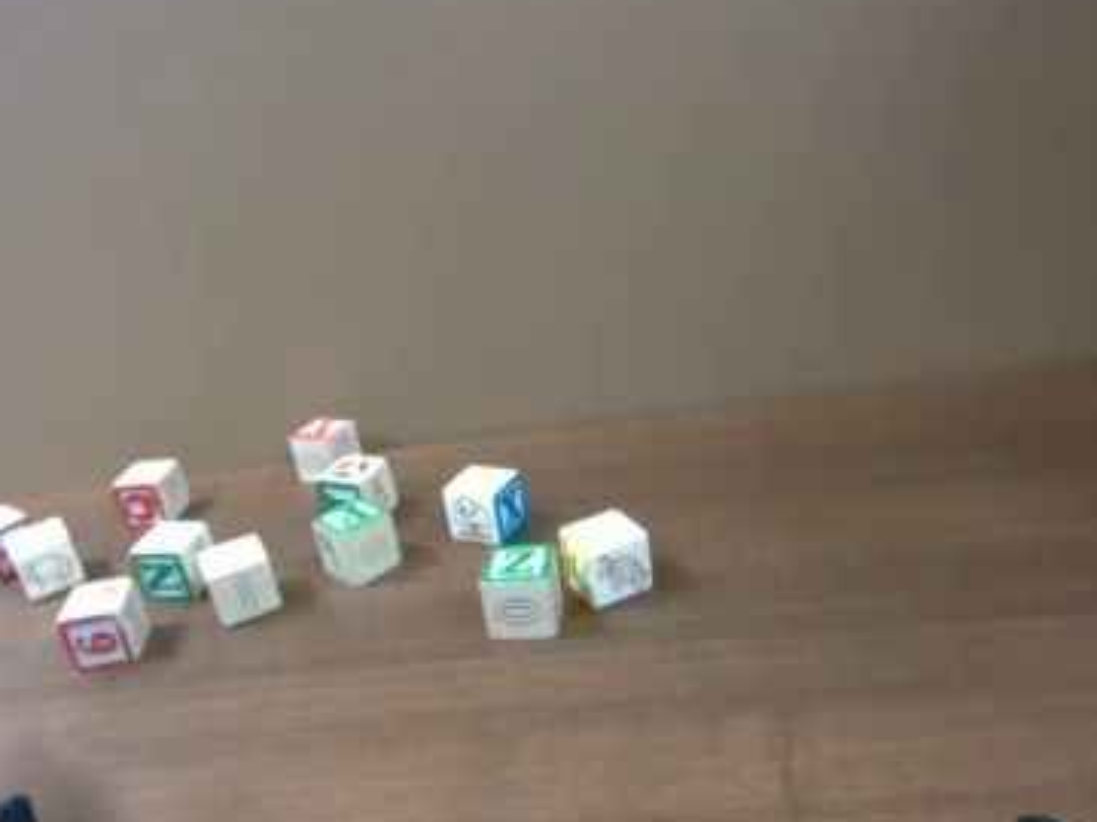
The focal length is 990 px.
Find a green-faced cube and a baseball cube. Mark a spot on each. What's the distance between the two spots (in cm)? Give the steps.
Green-faced cube: at (519, 586), depth ~ 42.3 cm
Baseball cube: at (601, 546), depth ~ 43.7 cm
Offset in the image plane ~ 4.0 cm
Depth offset = 43.7 - 42.3 = 1.4 cm
Straight-line distance = sqrt(offset in the image plane**2 + depth offset**2) = sqrt(4.0**2 + 1.4**2) = 4.2 cm
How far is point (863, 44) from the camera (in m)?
0.525
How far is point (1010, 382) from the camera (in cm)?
59.2
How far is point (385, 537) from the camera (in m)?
0.497
